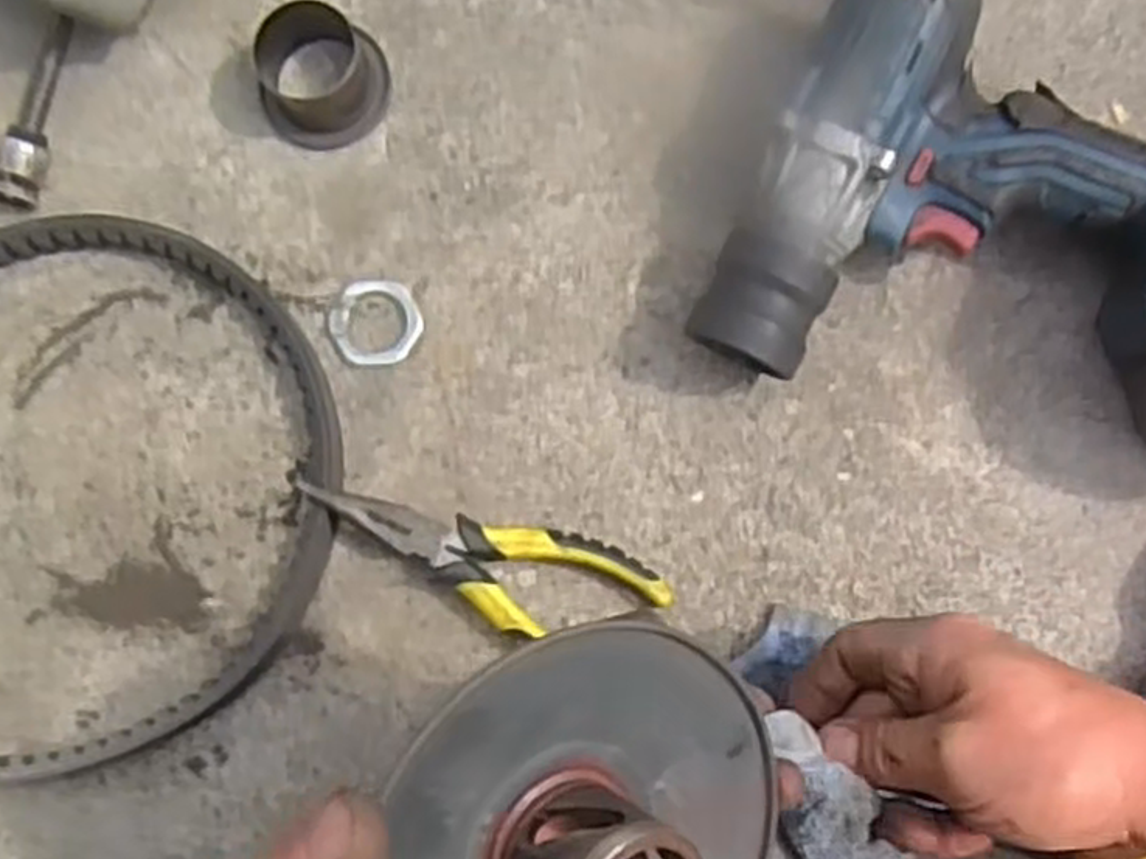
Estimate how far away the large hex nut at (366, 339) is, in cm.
50.9
